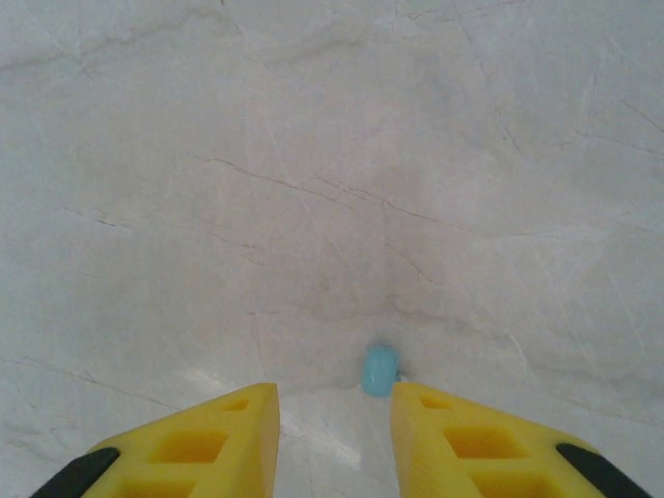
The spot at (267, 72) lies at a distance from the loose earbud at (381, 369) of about 133 millimeters.
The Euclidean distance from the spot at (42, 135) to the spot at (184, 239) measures 83 millimeters.
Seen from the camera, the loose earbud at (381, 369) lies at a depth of 172 millimeters.
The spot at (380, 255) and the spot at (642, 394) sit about 121 millimeters from each other.
